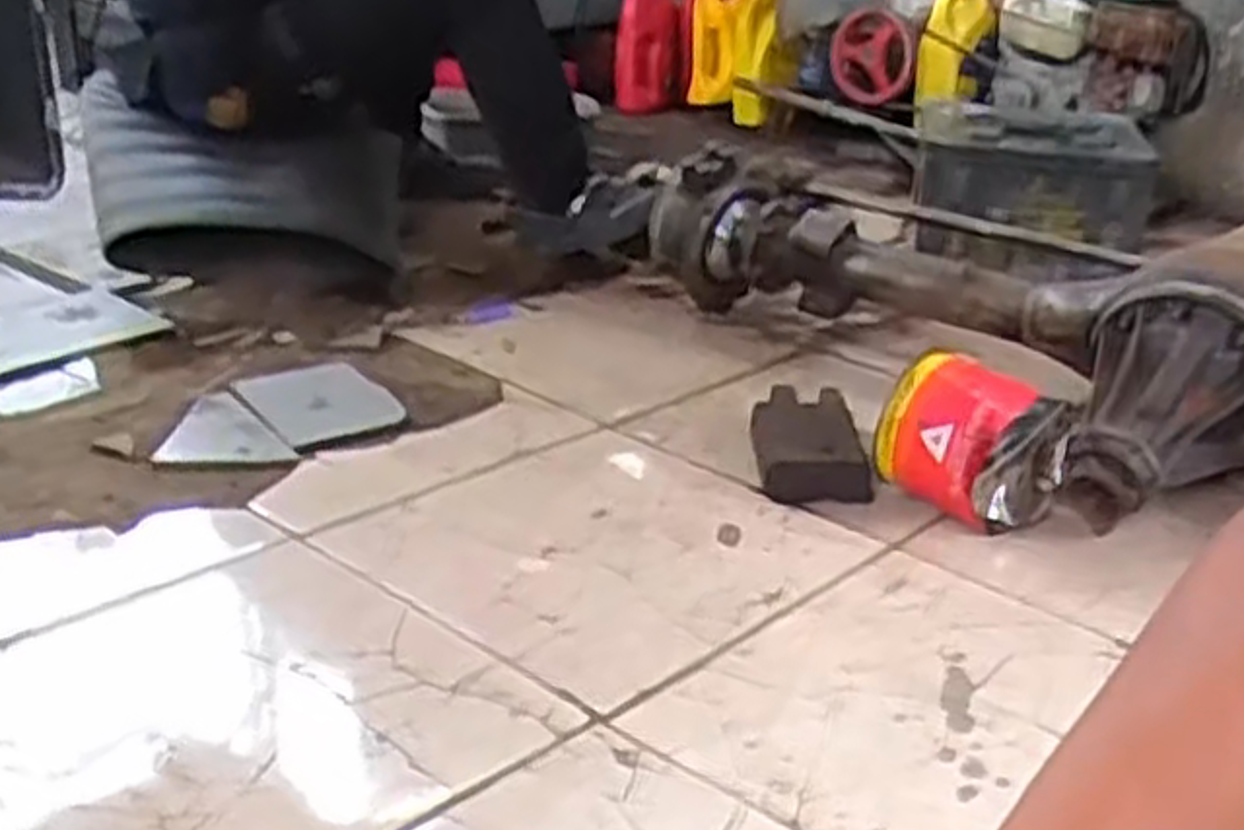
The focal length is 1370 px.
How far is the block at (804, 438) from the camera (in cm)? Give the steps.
Edges: (751, 447), (865, 447)
Physical span ≈ 12.5 cm
Span in pixels = 865 − 751 = 114 px
Distance from the camera = focal length × physical span / span in pixels = 1370 × 12.5 / 114 = 150.2 cm
